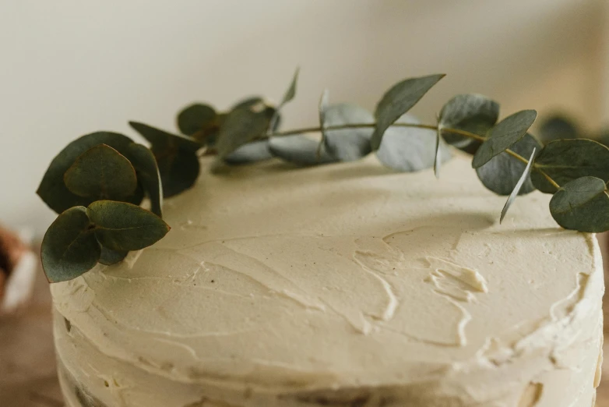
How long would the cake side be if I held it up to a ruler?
Around 17.2 centimetres, longest side.

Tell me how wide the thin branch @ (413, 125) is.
I'd estimate 0.2 centimetres.

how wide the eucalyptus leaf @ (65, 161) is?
About 3.7 centimetres, judging by the image.

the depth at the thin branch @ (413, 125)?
Maybe 38.2 centimetres.

